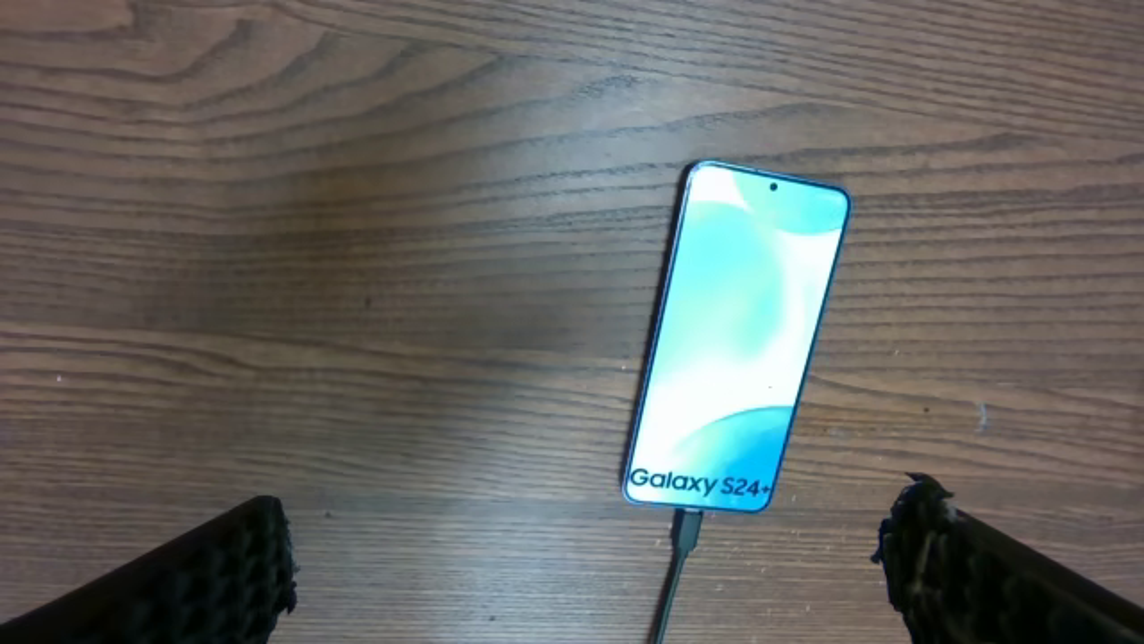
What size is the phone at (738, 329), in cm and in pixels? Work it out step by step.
Physical span ~ 15.6 cm
Edge pixels: (701, 509), (771, 174)
Span in the image = sqrt((771 - 701)**2 + (509 - 174)**2) = 342 px
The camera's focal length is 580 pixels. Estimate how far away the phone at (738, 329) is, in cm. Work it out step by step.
Distance = focal length * physical span / span in the image = 580 * 15.6 / 342 = 26.5 cm
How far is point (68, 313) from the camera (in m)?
0.23
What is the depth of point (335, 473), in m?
0.26
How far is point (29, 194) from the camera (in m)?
0.22
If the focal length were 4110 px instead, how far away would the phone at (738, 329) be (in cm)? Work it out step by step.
Distance = focal length * physical span / span in the image = 4110 * 15.6 / 342 = 187.5 cm
